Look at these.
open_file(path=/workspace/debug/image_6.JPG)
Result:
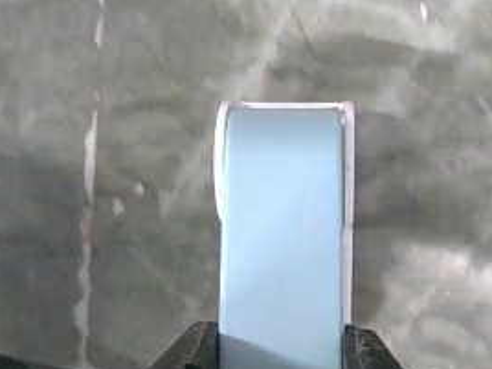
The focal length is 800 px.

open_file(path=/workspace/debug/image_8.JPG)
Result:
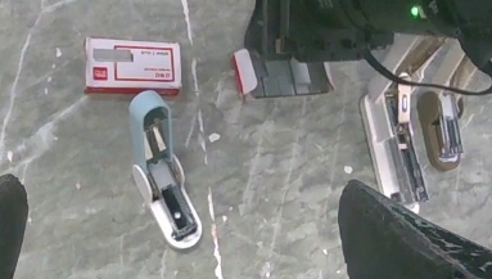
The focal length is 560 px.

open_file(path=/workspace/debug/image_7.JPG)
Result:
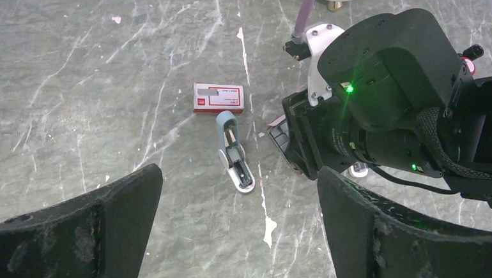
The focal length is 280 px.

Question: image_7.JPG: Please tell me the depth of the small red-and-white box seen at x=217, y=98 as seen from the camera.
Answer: The small red-and-white box seen at x=217, y=98 is at a depth of 37.6 cm.

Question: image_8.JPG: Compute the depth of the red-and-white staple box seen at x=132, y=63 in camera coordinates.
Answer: Looking through the camera, the red-and-white staple box seen at x=132, y=63 is about 39.1 cm away.

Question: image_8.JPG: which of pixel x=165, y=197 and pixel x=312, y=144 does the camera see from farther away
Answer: Between pixel x=312, y=144 and pixel x=165, y=197, the one that lies farther from the camera is pixel x=312, y=144.

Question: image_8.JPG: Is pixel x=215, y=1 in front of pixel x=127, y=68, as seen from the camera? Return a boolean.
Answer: False

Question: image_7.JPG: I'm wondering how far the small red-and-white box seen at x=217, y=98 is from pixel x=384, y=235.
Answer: The actual distance between pixel x=384, y=235 and the small red-and-white box seen at x=217, y=98 is close to 32.1 cm.

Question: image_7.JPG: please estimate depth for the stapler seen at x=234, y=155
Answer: The camera is separated from the stapler seen at x=234, y=155 by 35.9 cm.

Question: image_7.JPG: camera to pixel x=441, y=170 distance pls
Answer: The distance between the camera and pixel x=441, y=170 comes out to 19.2 cm.

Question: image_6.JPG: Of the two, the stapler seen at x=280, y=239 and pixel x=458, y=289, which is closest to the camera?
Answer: Depth-wise, of the stapler seen at x=280, y=239 and pixel x=458, y=289, the nearer is the stapler seen at x=280, y=239.

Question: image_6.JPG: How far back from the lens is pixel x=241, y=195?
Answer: The distance between the lens and pixel x=241, y=195 is 13.7 cm.

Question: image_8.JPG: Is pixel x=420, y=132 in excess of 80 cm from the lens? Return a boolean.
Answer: False

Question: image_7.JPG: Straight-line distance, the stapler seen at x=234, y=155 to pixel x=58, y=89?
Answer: Measured in 3D, the distance from the stapler seen at x=234, y=155 to pixel x=58, y=89 is 23.6 cm.

